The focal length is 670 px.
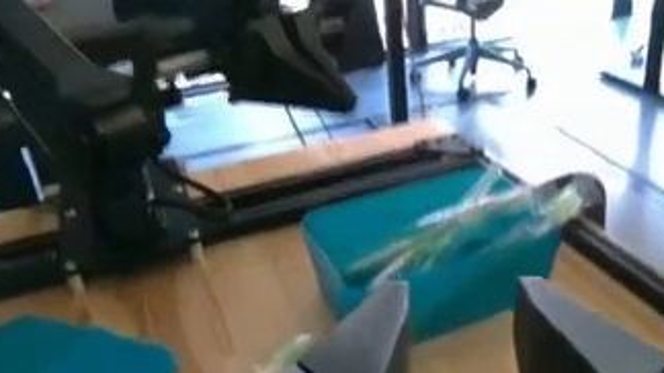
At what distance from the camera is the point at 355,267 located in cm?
55.1

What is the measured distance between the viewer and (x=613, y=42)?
3.812m

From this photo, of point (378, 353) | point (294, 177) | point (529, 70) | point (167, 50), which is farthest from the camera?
point (529, 70)

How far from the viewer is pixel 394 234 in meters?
0.554

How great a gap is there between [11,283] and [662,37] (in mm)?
3104

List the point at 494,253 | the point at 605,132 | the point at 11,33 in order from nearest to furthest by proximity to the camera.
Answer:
the point at 494,253 → the point at 11,33 → the point at 605,132

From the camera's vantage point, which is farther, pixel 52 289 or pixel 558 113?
pixel 558 113

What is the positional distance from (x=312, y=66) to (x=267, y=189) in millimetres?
305

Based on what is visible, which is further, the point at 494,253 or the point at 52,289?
the point at 52,289

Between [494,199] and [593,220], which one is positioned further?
[593,220]

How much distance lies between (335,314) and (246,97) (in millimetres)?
191

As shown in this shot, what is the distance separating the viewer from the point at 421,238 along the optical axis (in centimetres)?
51.9

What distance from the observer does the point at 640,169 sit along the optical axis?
96.22 inches

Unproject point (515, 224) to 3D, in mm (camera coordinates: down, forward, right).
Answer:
(29, 501, 142)

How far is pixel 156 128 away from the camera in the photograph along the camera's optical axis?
1.974 feet

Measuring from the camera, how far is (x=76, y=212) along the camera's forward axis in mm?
688

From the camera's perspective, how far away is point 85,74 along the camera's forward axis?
0.595m

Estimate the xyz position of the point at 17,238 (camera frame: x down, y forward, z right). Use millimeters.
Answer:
(50, 673, -299)

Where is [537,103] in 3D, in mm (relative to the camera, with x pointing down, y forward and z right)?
(-405, 3143, 1005)

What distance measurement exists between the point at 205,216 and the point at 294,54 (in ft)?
0.931

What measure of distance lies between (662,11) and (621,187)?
1090 millimetres

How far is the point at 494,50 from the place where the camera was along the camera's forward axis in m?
3.460
